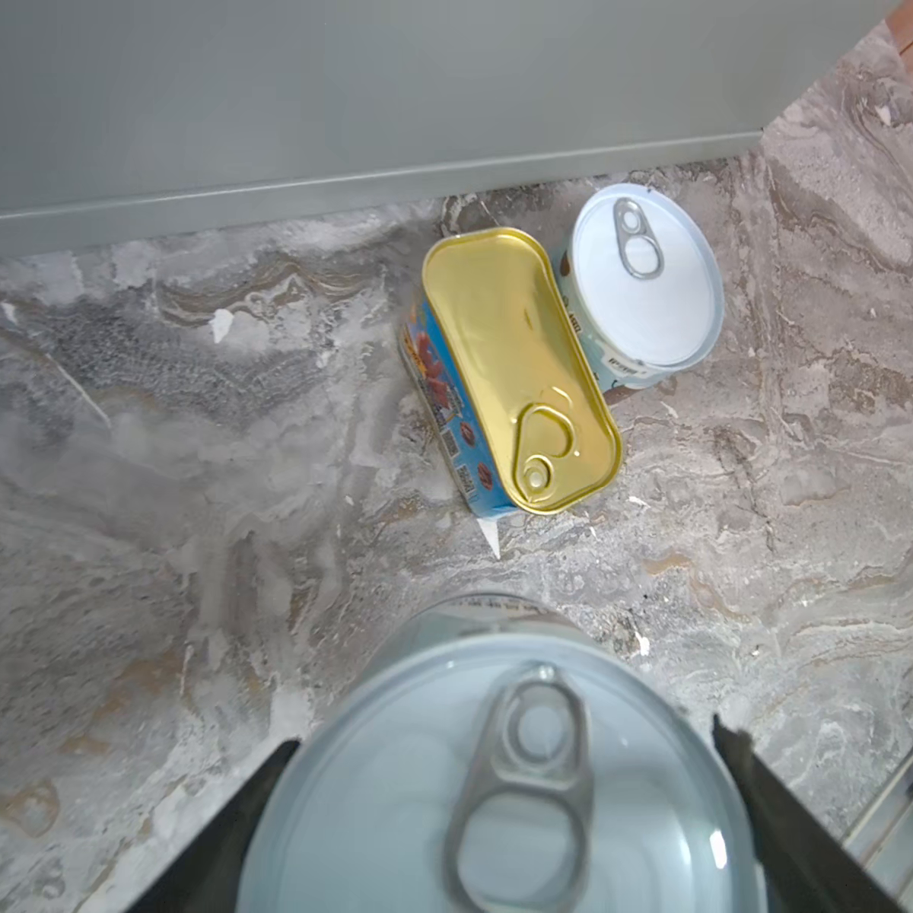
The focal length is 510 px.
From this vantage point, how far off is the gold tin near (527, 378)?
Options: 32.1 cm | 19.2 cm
19.2 cm
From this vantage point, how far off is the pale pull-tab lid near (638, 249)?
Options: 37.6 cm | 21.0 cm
21.0 cm
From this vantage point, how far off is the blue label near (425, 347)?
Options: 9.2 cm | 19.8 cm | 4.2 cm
19.8 cm
